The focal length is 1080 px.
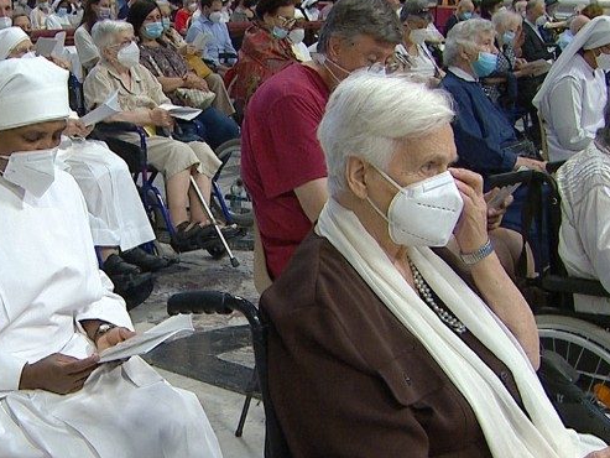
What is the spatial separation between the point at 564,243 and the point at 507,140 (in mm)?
2346

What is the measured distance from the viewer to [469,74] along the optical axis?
5.65m

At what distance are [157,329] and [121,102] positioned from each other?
14.2ft

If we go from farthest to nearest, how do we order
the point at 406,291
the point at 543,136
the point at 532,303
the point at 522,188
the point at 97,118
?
the point at 543,136 > the point at 97,118 > the point at 522,188 > the point at 532,303 > the point at 406,291

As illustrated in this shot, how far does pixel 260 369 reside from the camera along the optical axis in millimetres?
1953

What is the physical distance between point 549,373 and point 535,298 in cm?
71

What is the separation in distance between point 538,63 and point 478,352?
7.78 meters

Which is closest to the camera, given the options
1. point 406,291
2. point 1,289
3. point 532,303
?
point 406,291

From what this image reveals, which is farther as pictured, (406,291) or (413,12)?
(413,12)

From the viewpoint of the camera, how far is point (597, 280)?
3.20 m

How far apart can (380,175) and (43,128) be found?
89cm

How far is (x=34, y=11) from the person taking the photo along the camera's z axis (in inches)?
494

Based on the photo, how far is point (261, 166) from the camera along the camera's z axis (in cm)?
338

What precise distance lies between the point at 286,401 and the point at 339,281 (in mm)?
239

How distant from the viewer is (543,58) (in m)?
10.6

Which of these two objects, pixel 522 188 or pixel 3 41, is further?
pixel 3 41

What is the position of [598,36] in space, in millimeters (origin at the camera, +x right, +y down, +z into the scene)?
(1599, -1056, 6096)

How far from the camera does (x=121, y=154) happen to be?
602cm

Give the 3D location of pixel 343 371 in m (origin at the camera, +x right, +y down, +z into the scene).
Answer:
(0.06, 0.25, 1.88)

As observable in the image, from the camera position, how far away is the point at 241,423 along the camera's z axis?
364 centimetres

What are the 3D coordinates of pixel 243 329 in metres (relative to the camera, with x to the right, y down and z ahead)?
(-0.28, 0.45, 4.87)

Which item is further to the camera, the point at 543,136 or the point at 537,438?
the point at 543,136

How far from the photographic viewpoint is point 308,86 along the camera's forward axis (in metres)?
3.42
